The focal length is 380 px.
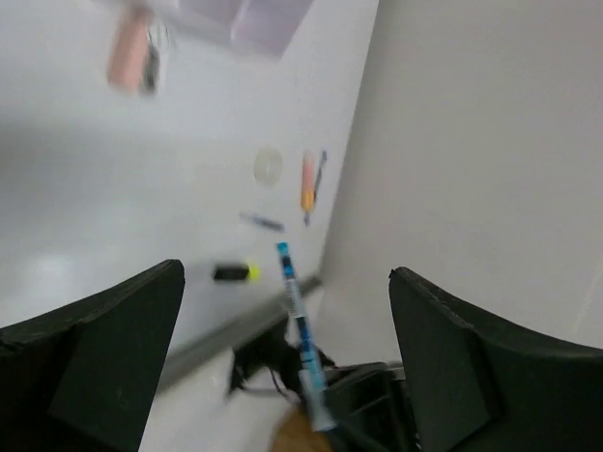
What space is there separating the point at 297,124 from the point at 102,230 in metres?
0.376

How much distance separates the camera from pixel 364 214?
0.933m

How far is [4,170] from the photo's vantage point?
0.903 ft

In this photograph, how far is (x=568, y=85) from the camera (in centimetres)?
70.8

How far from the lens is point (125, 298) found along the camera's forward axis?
10.1 centimetres

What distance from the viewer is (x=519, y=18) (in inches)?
28.88

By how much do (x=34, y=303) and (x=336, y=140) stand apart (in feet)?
2.064

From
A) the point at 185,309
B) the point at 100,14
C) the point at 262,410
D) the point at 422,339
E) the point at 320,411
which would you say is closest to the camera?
the point at 422,339

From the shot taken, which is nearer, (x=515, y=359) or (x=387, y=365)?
(x=515, y=359)

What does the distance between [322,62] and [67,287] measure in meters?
0.526

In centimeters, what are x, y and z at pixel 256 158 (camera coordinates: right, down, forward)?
(-6.6, -9.9, 56.3)

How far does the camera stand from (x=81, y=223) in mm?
342

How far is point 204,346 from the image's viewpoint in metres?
0.586

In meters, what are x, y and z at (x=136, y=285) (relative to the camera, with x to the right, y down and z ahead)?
(-0.049, 0.018, 0.111)

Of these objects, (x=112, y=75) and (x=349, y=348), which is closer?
(x=112, y=75)

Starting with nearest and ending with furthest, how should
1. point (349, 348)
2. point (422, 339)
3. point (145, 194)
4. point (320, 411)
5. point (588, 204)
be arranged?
point (422, 339), point (320, 411), point (145, 194), point (588, 204), point (349, 348)

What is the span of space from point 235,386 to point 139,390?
654 millimetres

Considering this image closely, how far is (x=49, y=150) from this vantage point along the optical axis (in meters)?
0.299

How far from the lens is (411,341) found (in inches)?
4.63

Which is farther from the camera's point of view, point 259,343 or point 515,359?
point 259,343

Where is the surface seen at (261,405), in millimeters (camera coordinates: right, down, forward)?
(-92, 410, 862)

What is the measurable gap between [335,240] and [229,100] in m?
0.569

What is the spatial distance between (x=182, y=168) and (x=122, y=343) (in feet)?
1.181
